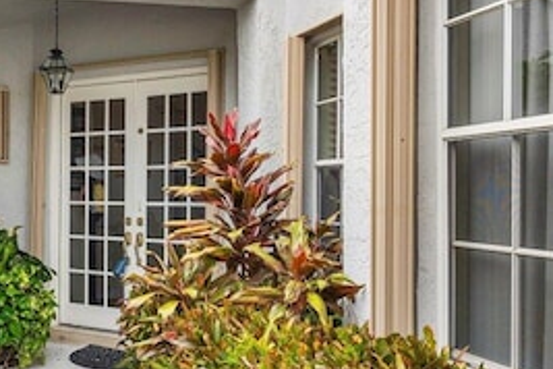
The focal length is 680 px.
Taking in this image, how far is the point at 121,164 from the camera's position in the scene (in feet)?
19.7

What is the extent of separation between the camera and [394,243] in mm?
2721

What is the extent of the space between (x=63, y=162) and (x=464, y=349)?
14.9 ft

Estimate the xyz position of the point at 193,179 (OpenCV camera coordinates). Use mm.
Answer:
(-697, -43, 5599)

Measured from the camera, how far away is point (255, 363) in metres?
2.44

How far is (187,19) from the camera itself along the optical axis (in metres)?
5.65

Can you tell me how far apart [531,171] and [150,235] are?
13.3 feet

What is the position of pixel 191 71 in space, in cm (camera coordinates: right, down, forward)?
(-72, -94, 568)

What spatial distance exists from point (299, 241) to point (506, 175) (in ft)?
4.02

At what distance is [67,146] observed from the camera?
20.1ft

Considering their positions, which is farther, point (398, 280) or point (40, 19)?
point (40, 19)

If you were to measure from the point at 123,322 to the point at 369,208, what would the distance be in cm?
191

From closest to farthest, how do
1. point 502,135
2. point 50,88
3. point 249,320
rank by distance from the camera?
point 502,135 < point 249,320 < point 50,88

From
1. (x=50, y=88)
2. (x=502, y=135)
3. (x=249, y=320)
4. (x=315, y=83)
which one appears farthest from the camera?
(x=50, y=88)

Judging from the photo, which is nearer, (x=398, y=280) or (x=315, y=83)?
(x=398, y=280)

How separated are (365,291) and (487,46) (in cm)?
111

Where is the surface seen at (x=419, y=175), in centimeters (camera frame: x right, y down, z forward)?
(52, -3, 276)

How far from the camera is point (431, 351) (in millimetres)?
2291

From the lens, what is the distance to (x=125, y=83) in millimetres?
5942

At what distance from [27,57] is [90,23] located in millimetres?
694

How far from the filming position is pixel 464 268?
2654 mm

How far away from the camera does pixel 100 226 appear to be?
608 centimetres

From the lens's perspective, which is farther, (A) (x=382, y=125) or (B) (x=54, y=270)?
(B) (x=54, y=270)
